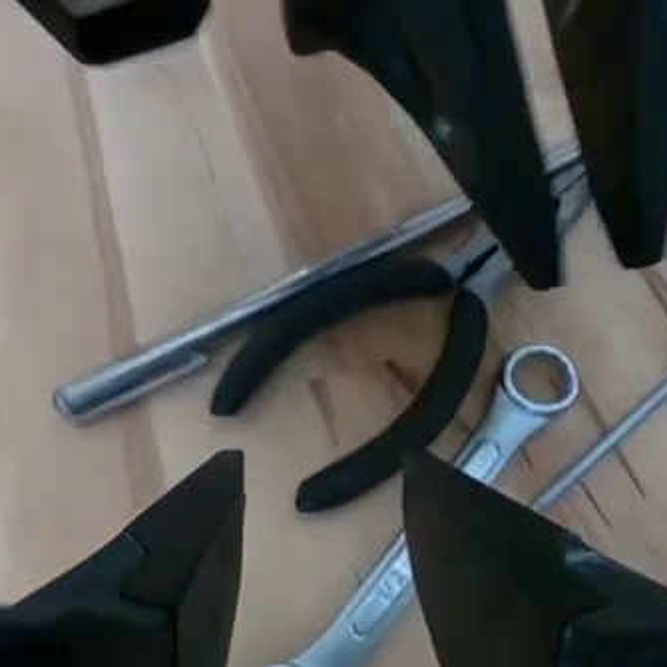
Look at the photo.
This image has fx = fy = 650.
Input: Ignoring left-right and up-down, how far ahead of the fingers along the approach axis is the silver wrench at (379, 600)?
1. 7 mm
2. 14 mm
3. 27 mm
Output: 3. 27 mm
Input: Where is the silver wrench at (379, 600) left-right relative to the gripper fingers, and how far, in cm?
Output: 1.6 cm to the right
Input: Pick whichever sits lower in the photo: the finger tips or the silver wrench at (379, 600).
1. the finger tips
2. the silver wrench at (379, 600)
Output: 2. the silver wrench at (379, 600)
